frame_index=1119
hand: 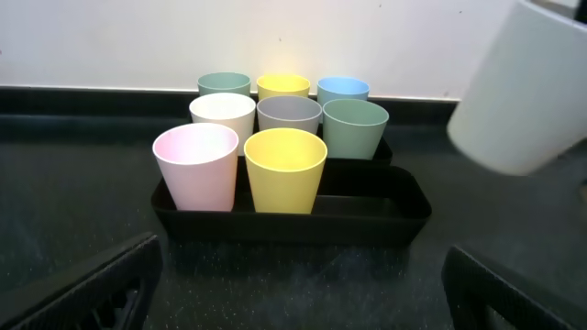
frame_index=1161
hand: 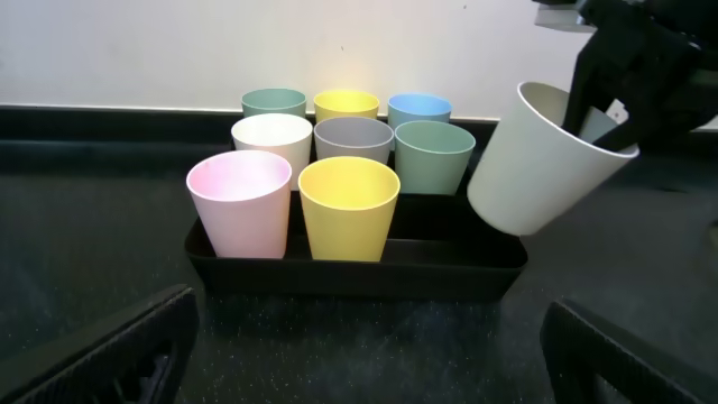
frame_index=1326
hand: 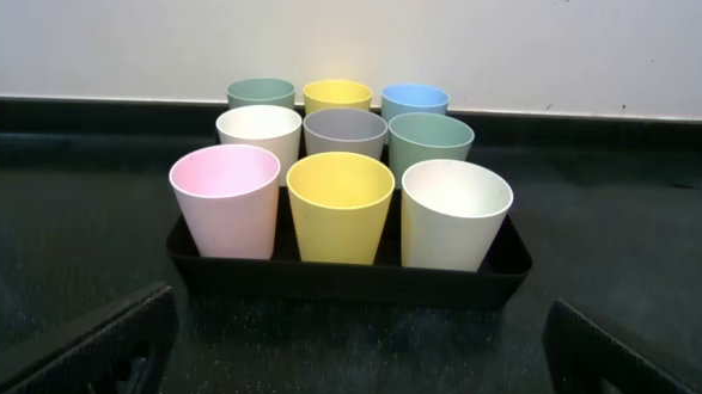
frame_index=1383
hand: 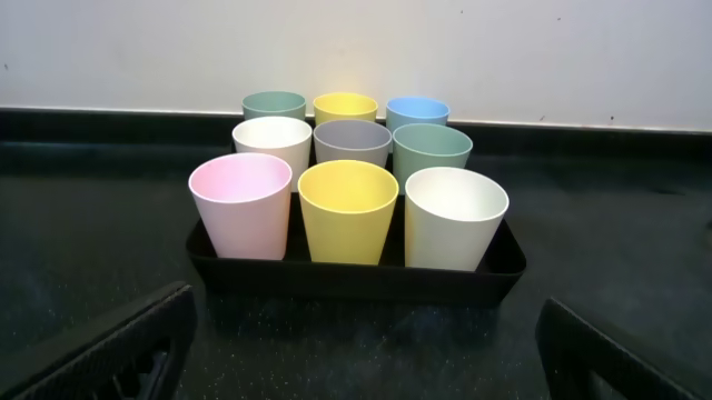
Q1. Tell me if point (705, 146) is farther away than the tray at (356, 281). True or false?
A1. True

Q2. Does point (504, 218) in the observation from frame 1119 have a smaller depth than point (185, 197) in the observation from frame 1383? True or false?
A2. True

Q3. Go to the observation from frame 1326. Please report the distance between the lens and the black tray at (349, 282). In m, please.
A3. 0.277 m

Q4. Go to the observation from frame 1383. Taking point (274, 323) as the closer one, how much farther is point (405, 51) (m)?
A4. 0.177 m

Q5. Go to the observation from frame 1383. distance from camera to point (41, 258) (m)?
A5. 0.315 m

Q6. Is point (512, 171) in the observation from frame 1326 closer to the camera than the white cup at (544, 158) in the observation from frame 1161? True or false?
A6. False

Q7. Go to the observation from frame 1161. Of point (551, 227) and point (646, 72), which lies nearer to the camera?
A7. Point (646, 72)

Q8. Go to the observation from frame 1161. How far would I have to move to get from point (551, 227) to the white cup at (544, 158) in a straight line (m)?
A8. 0.214 m

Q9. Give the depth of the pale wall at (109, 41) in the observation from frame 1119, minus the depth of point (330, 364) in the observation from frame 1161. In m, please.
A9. 0.192 m

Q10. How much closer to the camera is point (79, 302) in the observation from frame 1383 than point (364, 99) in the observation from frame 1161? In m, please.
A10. 0.167 m

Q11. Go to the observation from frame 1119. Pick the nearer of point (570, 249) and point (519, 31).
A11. Point (519, 31)

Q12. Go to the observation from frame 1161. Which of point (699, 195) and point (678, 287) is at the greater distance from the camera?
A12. Point (699, 195)

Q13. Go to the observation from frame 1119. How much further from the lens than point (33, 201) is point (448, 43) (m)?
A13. 0.128 m

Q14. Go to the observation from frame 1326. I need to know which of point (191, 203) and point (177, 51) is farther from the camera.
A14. Point (177, 51)

